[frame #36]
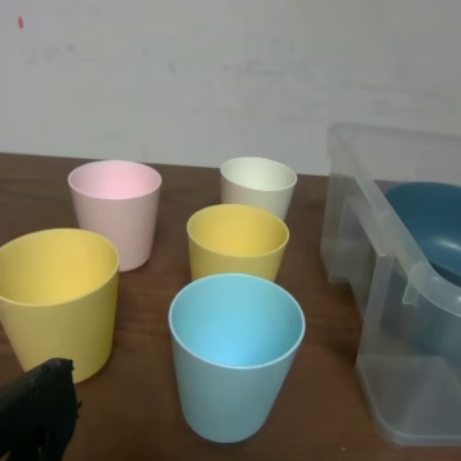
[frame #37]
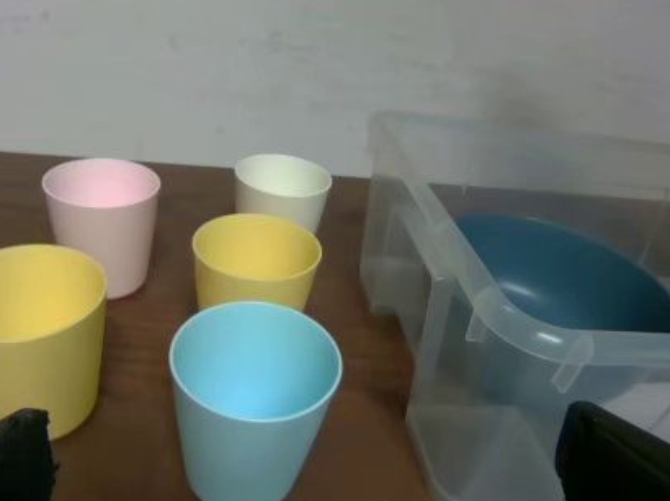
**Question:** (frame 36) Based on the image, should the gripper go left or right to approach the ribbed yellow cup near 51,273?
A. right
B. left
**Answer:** B

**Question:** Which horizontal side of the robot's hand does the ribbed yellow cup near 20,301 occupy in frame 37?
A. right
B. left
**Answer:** B

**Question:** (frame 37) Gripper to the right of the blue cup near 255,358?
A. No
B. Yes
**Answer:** B

